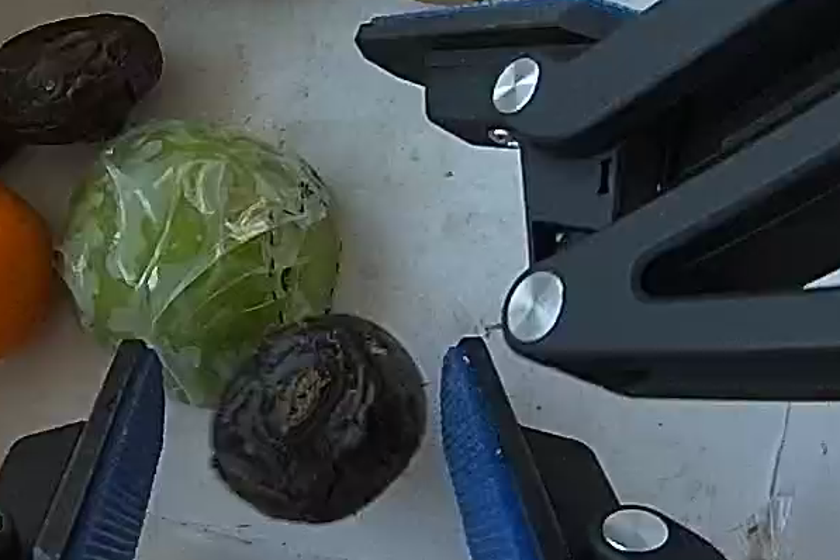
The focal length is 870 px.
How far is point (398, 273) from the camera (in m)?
0.187
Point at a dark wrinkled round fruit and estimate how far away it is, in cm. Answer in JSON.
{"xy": [315, 428], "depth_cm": 10.7}
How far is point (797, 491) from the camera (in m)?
0.158
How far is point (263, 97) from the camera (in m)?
0.203
